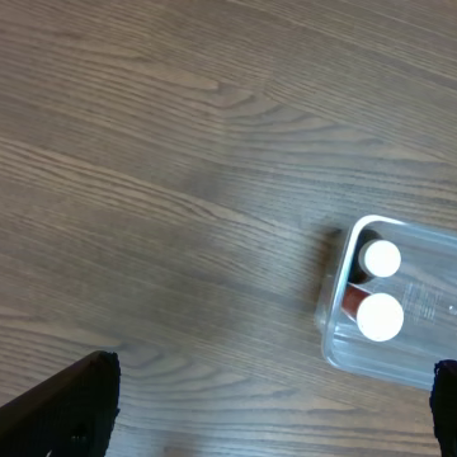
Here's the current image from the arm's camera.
Along the gripper's pointing direction, how far is the fingertip plane from the container at x=448, y=286, in inches? Roughly is fine.
Answer: 12 inches
Lateral shift needed to align the end effector with the white round cap at x=378, y=317, in inches? Roughly is fine.
Answer: 3 inches to the right
Does reaching the container at x=448, y=286 mean moving the hand left or right?
Answer: Right
How far ahead along the tool axis is the white round cap at x=378, y=317 from the TCP, in inches? Roughly is fine.
Answer: 7 inches
